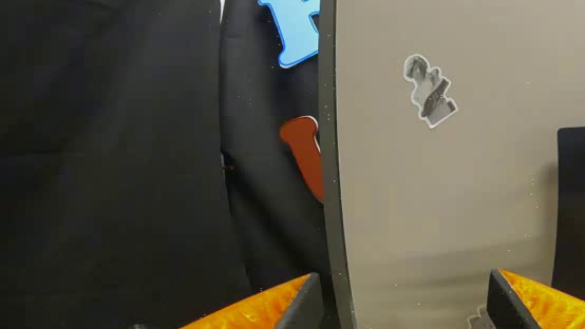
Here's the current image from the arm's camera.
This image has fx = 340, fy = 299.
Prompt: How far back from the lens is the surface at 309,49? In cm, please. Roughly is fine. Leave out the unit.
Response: 96

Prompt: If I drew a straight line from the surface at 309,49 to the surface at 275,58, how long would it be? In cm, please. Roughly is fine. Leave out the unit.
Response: 12

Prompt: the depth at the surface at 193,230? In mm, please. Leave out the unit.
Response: 940

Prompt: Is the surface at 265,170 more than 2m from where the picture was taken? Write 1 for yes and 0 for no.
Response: 0

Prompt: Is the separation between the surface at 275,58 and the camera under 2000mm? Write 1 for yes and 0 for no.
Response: 1

